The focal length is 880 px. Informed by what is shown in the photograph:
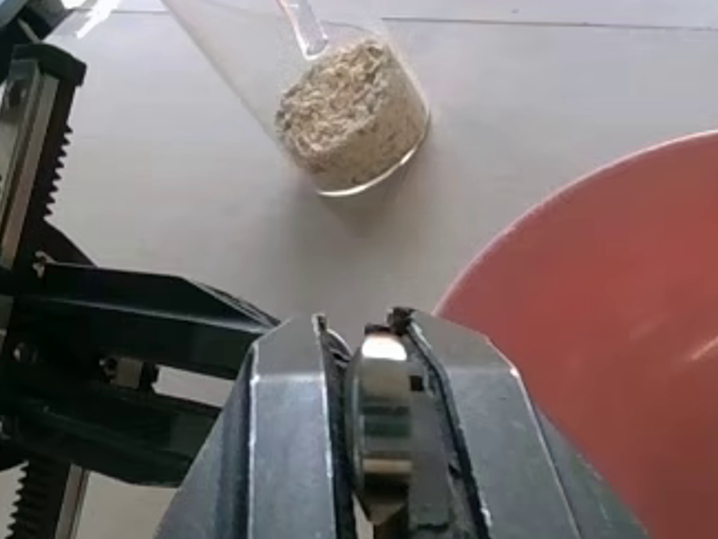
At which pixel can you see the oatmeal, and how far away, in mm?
(347, 109), 354 mm

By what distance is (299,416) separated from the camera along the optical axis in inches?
2.90

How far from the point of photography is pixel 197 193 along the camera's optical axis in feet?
1.400

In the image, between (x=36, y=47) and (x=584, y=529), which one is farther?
(x=36, y=47)

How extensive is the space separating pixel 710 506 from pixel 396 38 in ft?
0.902

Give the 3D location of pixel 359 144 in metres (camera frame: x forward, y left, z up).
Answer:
(0.361, 0.000, 0.051)

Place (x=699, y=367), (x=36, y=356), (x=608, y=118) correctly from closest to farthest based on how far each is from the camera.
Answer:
(x=36, y=356) → (x=699, y=367) → (x=608, y=118)

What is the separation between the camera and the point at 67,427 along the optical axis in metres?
0.158

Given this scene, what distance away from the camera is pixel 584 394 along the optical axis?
0.230m

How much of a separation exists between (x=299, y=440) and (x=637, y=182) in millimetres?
167

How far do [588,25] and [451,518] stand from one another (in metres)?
0.325

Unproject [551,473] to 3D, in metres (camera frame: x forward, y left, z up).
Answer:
(0.069, -0.015, -0.016)

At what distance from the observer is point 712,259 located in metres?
0.216

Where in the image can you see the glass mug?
(281,43)

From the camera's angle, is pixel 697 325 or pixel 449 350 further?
pixel 697 325

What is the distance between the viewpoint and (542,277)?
230 mm

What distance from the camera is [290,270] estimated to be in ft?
1.185

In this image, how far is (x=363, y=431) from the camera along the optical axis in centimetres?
7.3

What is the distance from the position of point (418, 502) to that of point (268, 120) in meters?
0.310
